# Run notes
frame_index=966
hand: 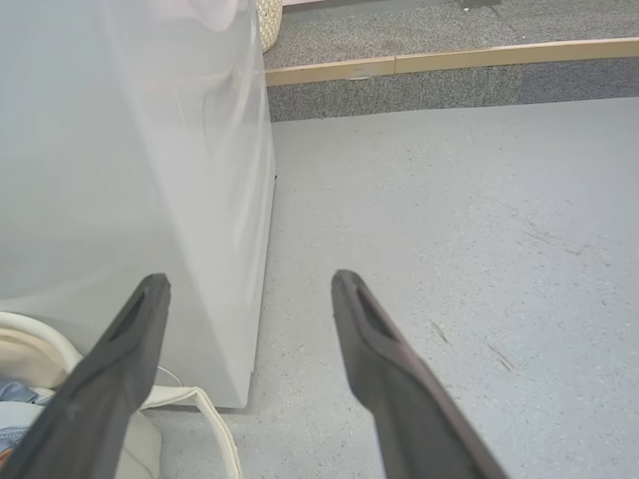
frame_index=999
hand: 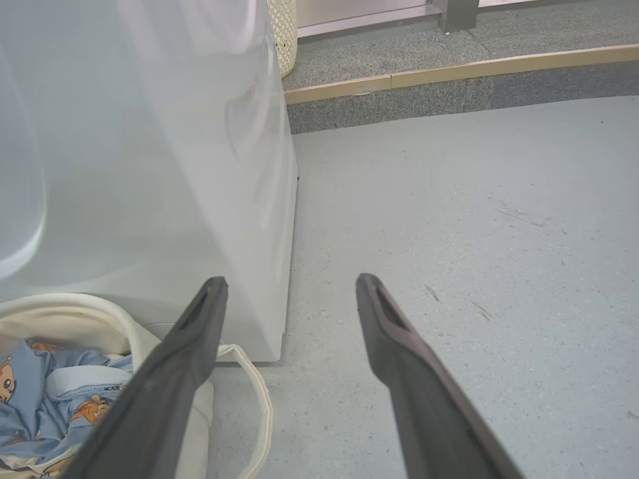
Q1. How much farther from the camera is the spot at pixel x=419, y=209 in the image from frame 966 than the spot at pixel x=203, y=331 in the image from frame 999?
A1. 24 inches

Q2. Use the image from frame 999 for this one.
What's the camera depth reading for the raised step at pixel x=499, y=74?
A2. ~31 inches

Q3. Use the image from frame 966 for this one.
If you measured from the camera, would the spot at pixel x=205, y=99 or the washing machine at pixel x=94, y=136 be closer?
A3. the washing machine at pixel x=94, y=136

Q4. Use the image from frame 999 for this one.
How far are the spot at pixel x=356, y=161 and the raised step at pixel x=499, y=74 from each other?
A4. ~15 inches

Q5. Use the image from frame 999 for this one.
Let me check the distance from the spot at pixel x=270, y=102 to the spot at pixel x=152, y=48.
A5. ~13 inches

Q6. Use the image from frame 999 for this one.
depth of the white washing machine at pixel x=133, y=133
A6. ~7 inches

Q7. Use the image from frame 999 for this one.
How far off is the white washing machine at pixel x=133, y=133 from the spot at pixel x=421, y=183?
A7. ~23 inches

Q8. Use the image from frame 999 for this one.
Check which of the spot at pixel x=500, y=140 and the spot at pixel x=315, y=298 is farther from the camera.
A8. the spot at pixel x=500, y=140

